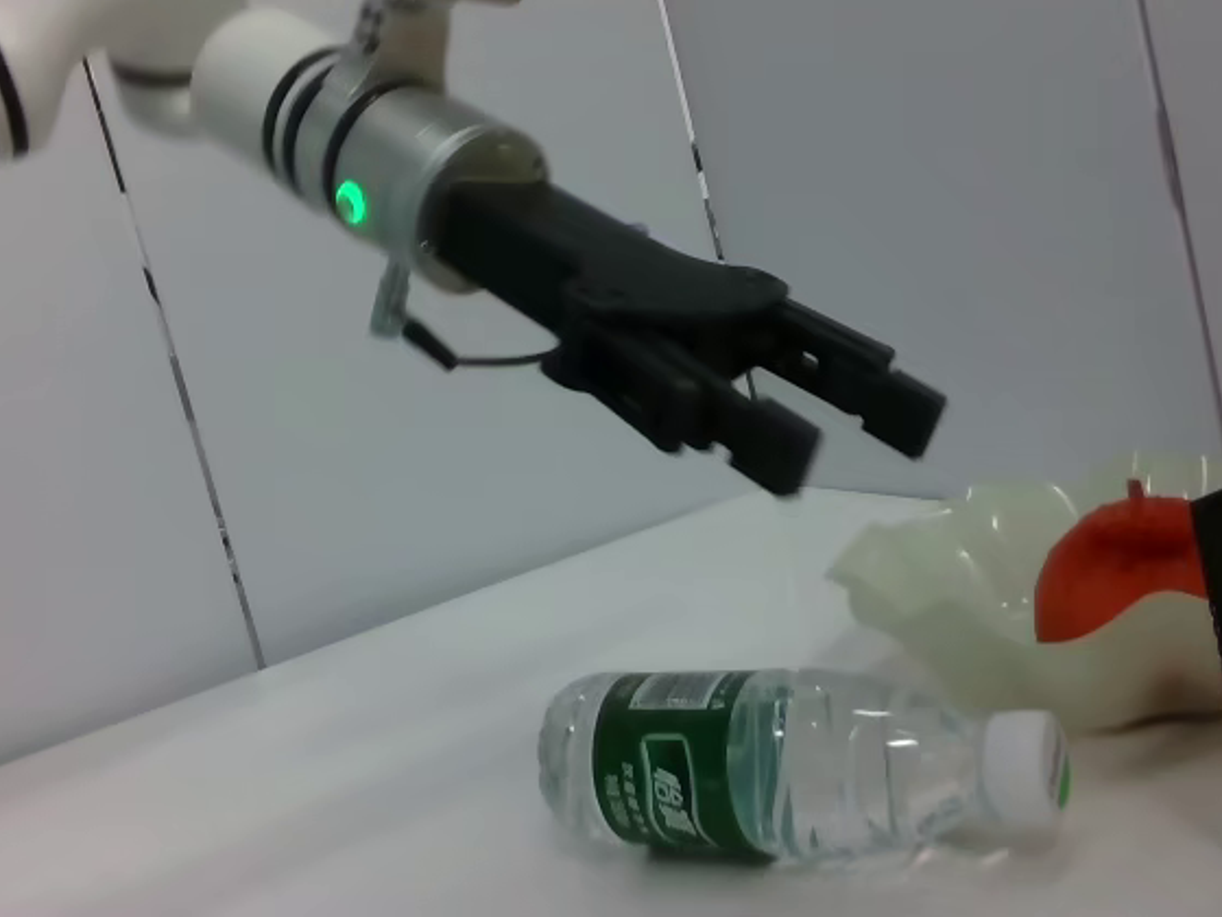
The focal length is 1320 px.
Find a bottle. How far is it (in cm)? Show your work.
Pixel: (795, 765)
Opposite edges: (540, 767), (1068, 767)
Size in pixels = 1068 - 540 = 528 px
True size: about 17.7 cm
Distance from the camera = focal length * true size / size in pixels = 1320 * 17.7 / 528 = 44.2 cm
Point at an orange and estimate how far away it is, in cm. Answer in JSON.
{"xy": [1120, 570], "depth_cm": 48.8}
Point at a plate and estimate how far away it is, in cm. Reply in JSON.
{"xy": [948, 570], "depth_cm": 60.4}
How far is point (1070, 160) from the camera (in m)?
0.695
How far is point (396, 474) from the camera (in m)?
0.923
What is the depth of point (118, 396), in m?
0.853
